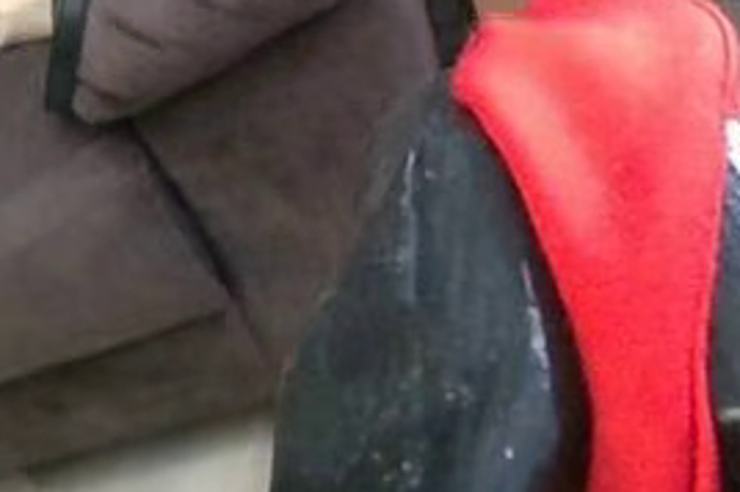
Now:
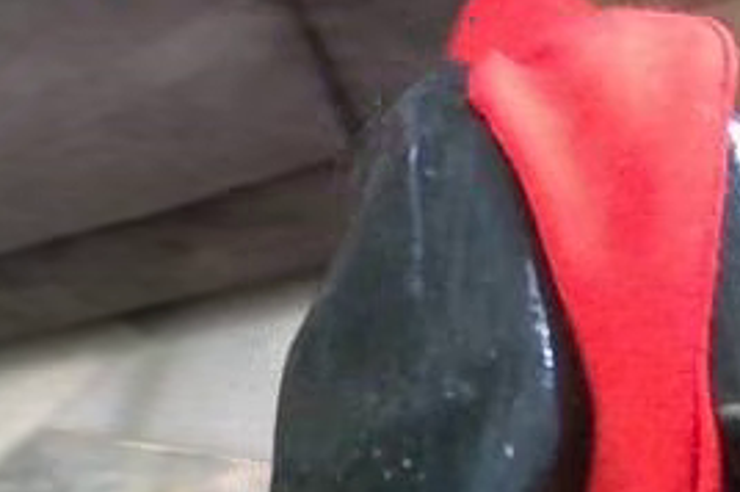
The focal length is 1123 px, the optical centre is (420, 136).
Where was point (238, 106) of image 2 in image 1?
[92, 271]
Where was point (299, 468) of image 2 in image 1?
on the gripper
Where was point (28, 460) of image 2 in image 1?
out of view
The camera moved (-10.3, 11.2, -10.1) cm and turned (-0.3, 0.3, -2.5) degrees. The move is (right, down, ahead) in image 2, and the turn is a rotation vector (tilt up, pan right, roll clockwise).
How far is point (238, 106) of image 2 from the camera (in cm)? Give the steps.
Match in image 1: (92, 271)
Lens distortion: small
Corrected for the turn = (92, 271) rotated by (0.3, -0.3, 2.5) degrees = (80, 251)
Parallax in x = 80 - 238 = -158 px
Pixels from centre = 80 - 420 = -340 px
Depth = (focal length * move right - pixels from centre * move ahead) / parallax = (1123 * (-10.3) - (-340) * (-10.1)) / (-158) = (-11566.9 - 3434) / (-158) = -15000.9 / (-158) = 94.9 cm
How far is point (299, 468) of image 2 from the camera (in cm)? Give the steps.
Match in image 1: it moves with the camera, so can't triangulate
Depth ≈ 6.2 cm
